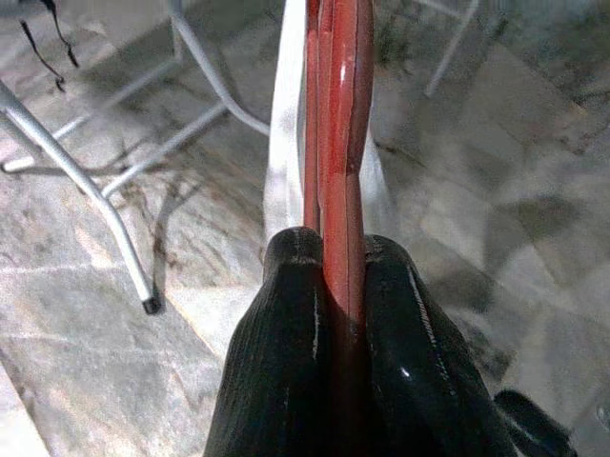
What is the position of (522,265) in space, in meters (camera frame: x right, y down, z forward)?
(0.457, 0.076, 0.802)

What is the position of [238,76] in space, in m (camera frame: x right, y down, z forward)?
(-0.193, -0.436, 1.089)

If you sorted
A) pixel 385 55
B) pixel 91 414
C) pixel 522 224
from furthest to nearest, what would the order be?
1. pixel 385 55
2. pixel 522 224
3. pixel 91 414

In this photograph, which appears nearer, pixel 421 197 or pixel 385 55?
pixel 421 197

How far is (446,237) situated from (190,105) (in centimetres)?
74.7

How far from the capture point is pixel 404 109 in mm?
996

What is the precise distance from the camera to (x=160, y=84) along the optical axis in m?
1.081

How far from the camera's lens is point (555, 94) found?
99.4cm

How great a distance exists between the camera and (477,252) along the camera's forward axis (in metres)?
0.814

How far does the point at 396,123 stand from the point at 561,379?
2.157 ft

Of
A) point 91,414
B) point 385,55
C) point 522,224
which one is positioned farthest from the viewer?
point 385,55

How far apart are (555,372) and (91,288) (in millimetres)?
933

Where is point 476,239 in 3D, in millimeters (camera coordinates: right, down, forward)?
(369, 23, 828)

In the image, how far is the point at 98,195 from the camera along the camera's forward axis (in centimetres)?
74.1

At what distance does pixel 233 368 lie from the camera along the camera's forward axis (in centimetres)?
6.0

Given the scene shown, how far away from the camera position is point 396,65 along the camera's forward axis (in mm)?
1079

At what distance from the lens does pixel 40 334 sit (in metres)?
0.777

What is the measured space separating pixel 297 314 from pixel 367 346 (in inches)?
0.52

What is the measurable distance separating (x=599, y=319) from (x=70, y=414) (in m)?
1.026

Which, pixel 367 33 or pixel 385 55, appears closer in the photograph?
pixel 367 33

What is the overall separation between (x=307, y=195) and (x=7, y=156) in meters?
1.158

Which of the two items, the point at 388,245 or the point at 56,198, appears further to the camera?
the point at 56,198

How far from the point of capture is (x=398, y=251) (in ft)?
0.255
